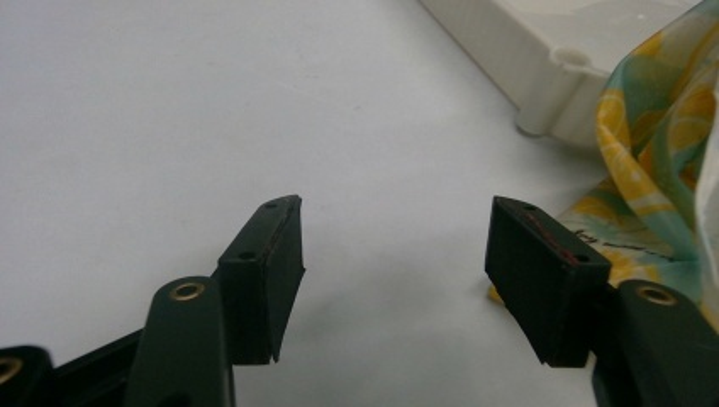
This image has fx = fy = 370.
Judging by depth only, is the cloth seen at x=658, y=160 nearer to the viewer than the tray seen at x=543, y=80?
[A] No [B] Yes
B

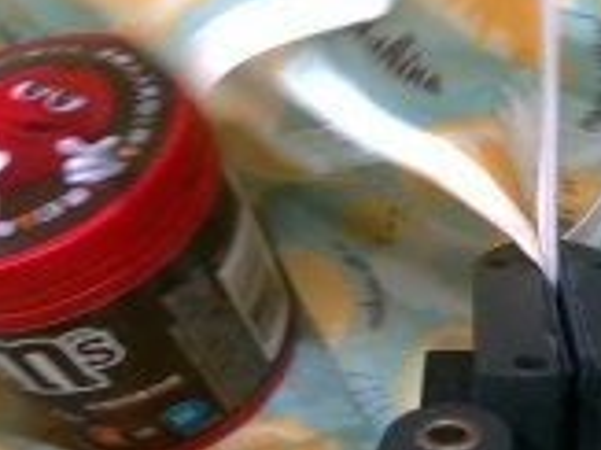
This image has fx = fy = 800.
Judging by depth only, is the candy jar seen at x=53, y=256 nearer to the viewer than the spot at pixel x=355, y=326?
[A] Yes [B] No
A

